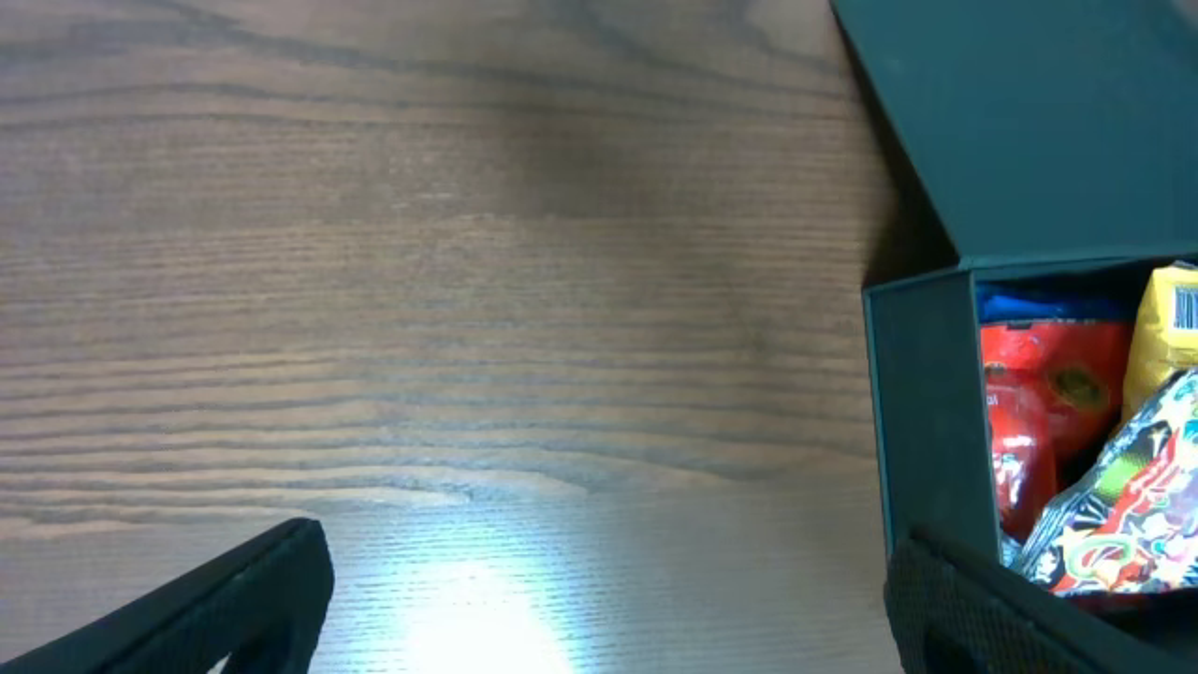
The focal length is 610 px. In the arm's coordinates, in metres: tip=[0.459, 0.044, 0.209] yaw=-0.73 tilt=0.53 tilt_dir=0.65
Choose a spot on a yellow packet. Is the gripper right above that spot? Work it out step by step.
Yellow packet: pixel (1163, 354)
Where the gripper would land: (555, 432)
Error right in the picture ≈ 0.270 m
Error up in the picture ≈ 0.040 m
Picture right, in the arm's axes = (cos(yaw), sin(yaw)) = (cos(-0.73), sin(-0.73)) = (0.745, -0.667)
Picture up, in the arm's axes = (-sin(yaw), cos(yaw)) = (0.667, 0.745)
Move = error right × picture right + error up × picture up = 0.270 × (0.745, -0.667) + 0.040 × (0.667, 0.745) = (0.228, -0.150) m
Goal = tip + move = (0.459, 0.044) + (0.228, -0.150) = (0.687, -0.106) m
Distance to move = √(0.228² + (-0.150)²) = 0.273 m
Lined up (within 0.02 m)? 0.273 ≥ 0.02, so no
